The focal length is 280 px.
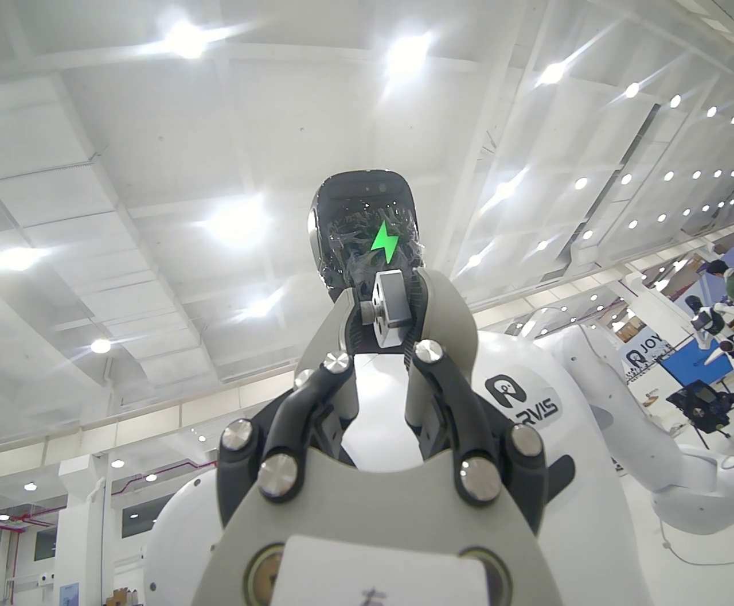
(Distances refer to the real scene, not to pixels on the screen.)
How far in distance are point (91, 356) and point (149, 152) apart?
11.532ft

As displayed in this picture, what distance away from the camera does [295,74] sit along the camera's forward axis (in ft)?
9.699

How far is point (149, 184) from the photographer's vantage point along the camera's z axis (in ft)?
10.777

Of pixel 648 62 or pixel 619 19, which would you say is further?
pixel 648 62

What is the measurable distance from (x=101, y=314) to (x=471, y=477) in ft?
18.764

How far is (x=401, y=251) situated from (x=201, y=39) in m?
3.877

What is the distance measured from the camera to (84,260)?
3346 millimetres

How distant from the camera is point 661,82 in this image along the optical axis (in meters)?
3.871

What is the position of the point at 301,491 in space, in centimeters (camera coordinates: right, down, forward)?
(-1.6, 4.3, 5.6)

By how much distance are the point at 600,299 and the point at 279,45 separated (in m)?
7.448

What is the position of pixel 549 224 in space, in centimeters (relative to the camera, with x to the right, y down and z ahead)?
(332.3, -125.7, 532.3)

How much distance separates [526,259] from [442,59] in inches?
162.00

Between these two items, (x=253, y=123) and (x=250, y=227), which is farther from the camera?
(x=250, y=227)

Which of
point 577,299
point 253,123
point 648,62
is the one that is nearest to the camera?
point 253,123

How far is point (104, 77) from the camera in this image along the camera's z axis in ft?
8.388

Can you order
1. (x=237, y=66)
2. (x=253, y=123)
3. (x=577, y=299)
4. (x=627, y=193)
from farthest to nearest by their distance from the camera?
(x=577, y=299) > (x=627, y=193) > (x=253, y=123) > (x=237, y=66)

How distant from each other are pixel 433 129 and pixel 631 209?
4745 millimetres

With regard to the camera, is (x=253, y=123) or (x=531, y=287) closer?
(x=253, y=123)

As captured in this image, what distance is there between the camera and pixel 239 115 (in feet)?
10.084

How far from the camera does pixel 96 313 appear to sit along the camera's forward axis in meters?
3.823

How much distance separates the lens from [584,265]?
6.140 m

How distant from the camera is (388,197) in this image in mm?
382

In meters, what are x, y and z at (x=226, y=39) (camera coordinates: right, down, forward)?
(-1.596, -2.592, 2.640)
